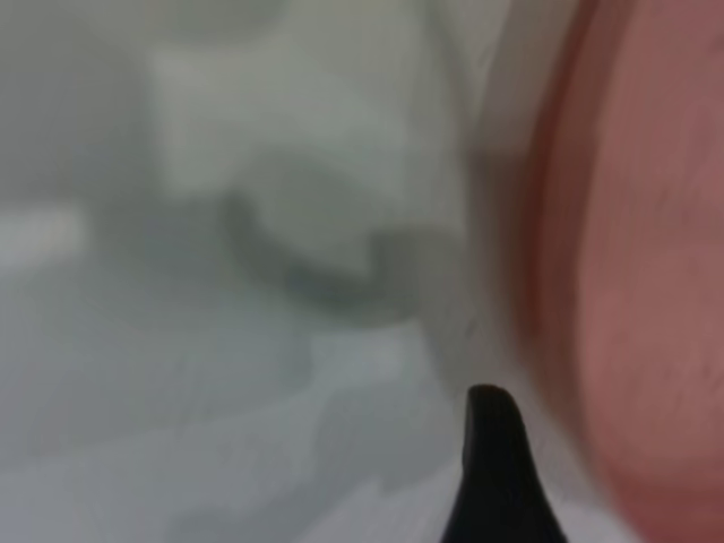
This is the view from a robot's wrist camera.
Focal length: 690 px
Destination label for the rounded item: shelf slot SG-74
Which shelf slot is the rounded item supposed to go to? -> It is supposed to go to shelf slot SG-74.
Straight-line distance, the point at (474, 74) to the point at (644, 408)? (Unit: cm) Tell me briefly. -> The real-world distance between the point at (474, 74) and the point at (644, 408) is approximately 9.9 cm.
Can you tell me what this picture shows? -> It is a blurry close-up of a pale, shadowed surface with part of a rounded pinkish-red object along the right side and a dark gripper tip poking in from the bottom.
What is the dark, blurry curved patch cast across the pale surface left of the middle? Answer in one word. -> Shadow
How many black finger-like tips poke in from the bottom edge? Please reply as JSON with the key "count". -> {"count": 1}
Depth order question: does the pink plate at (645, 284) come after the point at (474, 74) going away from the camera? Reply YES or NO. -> YES
